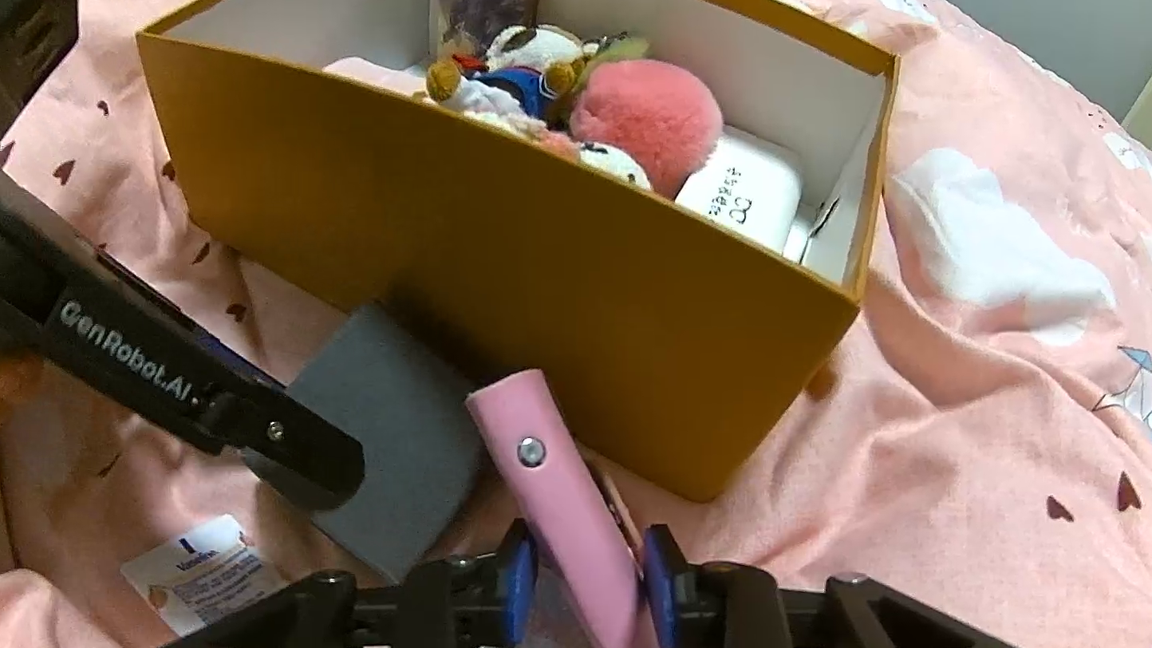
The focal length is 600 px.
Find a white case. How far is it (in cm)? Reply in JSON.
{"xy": [743, 198], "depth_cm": 28.1}
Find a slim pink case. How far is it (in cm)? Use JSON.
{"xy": [556, 489], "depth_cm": 12.3}
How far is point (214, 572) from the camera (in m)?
0.182
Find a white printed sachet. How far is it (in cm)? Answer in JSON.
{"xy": [197, 577], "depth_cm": 17.5}
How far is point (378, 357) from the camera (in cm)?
20.0
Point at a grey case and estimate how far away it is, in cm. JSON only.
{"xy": [396, 417], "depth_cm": 19.4}
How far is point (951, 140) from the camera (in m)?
0.278
